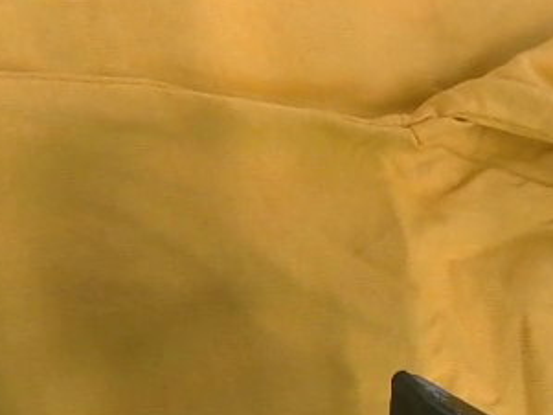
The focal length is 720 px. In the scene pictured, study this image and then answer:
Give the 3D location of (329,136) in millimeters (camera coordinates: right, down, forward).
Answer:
(12, -16, 175)

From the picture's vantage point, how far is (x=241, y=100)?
171 mm

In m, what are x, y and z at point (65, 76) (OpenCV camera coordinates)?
(-0.047, -0.029, 0.158)

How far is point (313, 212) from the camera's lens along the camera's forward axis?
0.17 meters

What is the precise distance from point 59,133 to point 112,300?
0.126 feet

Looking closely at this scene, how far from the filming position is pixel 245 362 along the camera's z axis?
0.531 ft

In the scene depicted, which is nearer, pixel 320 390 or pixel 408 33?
pixel 320 390

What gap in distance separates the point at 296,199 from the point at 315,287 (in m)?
0.02

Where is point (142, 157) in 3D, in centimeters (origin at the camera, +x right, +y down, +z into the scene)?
(-3.0, -1.1, 15.9)

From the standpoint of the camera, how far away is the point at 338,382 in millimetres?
167

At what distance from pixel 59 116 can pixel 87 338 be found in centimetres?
4.9

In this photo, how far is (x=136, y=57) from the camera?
166mm

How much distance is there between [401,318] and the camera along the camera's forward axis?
17.4 centimetres

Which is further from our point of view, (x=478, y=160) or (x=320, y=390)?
(x=478, y=160)

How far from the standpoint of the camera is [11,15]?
0.519 feet

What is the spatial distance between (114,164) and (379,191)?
6.3cm

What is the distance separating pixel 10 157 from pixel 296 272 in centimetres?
6.9

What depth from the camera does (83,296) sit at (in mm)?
153

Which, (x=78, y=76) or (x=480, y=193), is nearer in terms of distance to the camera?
(x=78, y=76)

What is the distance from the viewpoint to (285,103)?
176mm

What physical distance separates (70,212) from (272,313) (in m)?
0.05
